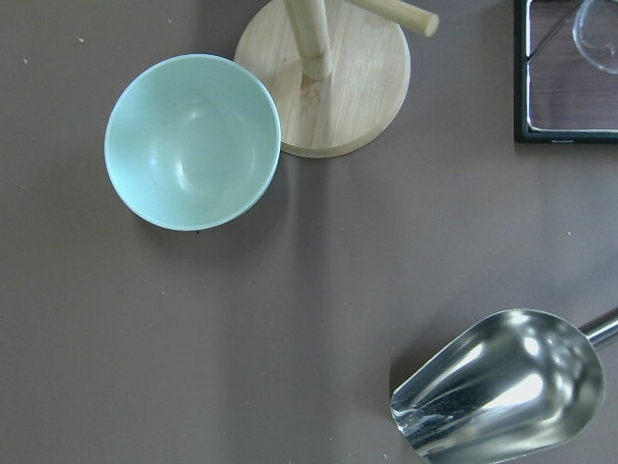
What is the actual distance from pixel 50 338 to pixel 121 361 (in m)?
0.067

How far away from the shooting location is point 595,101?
35.2 cm

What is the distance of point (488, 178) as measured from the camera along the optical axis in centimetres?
36.1

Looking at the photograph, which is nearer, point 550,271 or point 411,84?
point 550,271

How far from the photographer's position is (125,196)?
334 mm

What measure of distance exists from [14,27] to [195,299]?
1.026 feet

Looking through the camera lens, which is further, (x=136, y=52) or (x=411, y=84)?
(x=136, y=52)

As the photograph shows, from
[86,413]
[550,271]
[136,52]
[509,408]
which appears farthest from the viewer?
[136,52]

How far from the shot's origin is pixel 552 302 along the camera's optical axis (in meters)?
0.347

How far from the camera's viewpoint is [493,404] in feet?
1.059

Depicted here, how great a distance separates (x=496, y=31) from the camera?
373mm

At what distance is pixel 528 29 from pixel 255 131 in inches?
9.33

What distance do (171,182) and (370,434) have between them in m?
0.258

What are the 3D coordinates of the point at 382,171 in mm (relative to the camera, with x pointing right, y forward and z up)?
(60, 370, 49)

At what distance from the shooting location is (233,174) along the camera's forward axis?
14.61 inches

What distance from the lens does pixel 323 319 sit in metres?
0.363

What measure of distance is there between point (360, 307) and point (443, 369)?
0.077 meters

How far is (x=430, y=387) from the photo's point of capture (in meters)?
0.332

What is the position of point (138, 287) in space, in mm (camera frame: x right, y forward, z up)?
(-146, 381, -49)

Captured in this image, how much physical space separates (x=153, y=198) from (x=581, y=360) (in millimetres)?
331

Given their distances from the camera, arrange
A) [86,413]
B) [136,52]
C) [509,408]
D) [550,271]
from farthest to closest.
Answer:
[136,52], [86,413], [550,271], [509,408]

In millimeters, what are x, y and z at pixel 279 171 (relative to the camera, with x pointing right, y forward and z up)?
(-26, 380, 50)

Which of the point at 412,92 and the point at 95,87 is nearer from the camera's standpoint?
the point at 412,92
